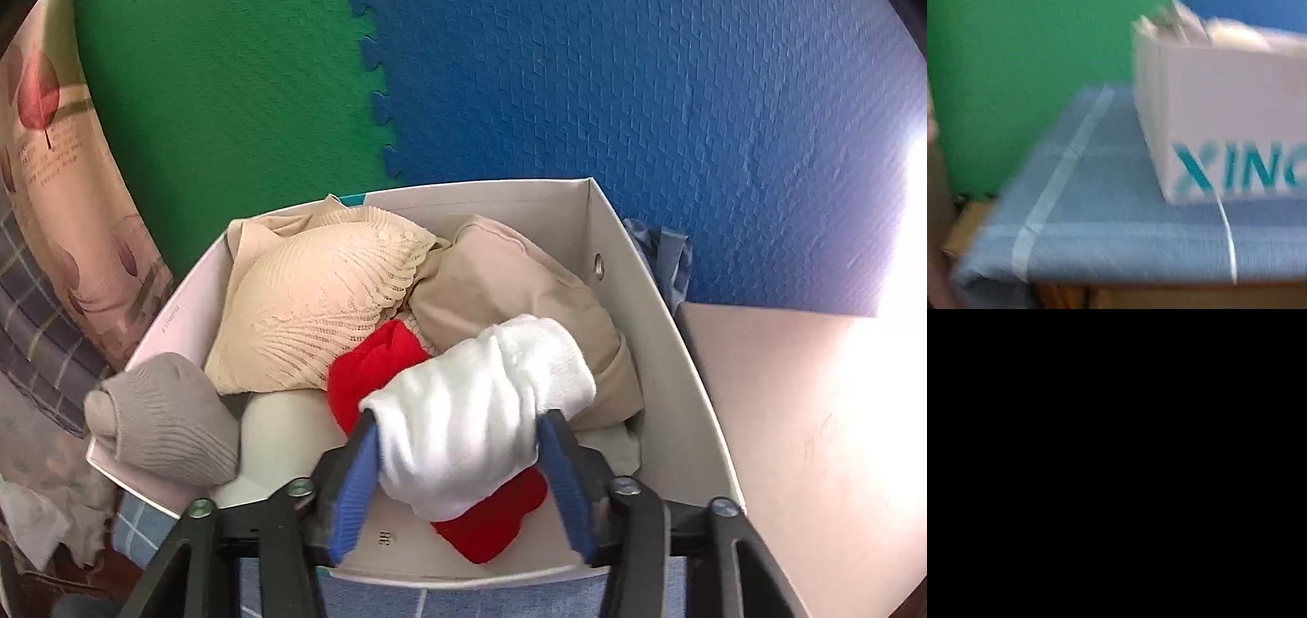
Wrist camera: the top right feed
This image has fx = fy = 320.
Work out how far the white shoe box at (1262, 125) is from the blue checked cloth at (1132, 229). I need it in cm.
approximately 11.2 cm
Work out how far the spot at pixel (1122, 211) is from the spot at pixel (1152, 12). I need it in cm.
approximately 47.2 cm
Work out how far the spot at pixel (1063, 140) is from the spot at pixel (1057, 197). I need it in cm.
approximately 11.6 cm
Work out how far the spot at pixel (1053, 19) is from the spot at pixel (1119, 32). I need it in cm.
approximately 13.0 cm
